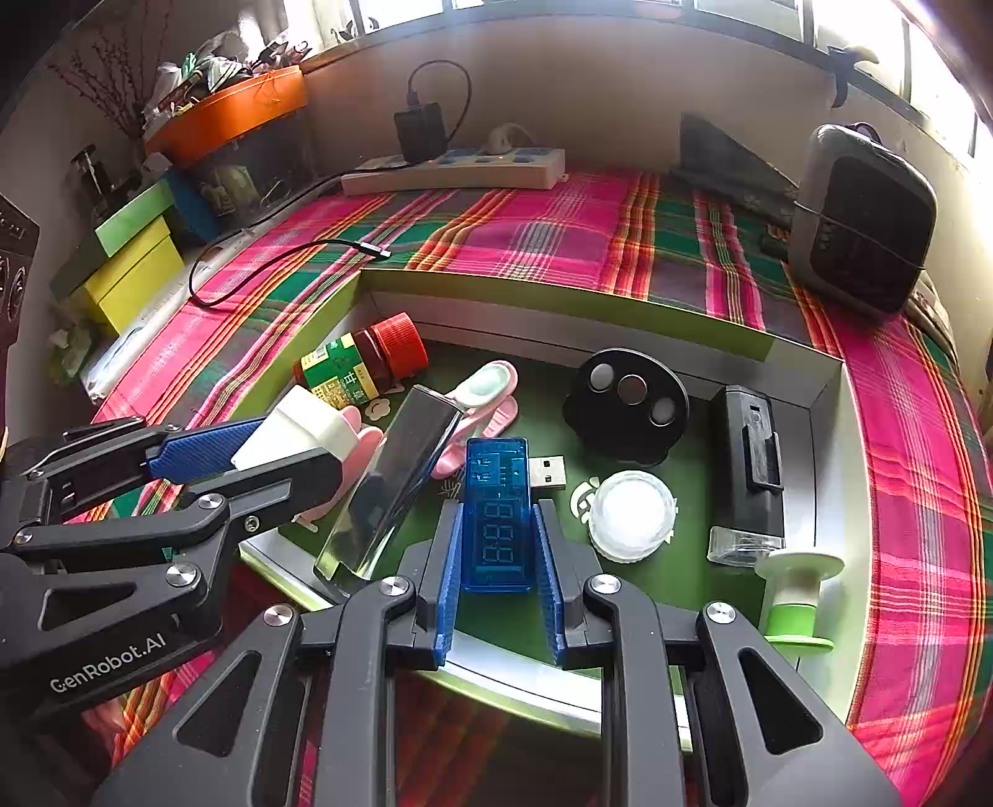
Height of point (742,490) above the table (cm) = 2.0
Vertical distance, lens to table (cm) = 12.7
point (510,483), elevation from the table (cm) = 1.5
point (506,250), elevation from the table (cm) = 0.0
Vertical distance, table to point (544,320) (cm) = 2.0
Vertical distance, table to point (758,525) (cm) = 2.1
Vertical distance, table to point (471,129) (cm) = 4.3
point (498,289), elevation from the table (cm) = 3.0
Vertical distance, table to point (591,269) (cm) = 0.0
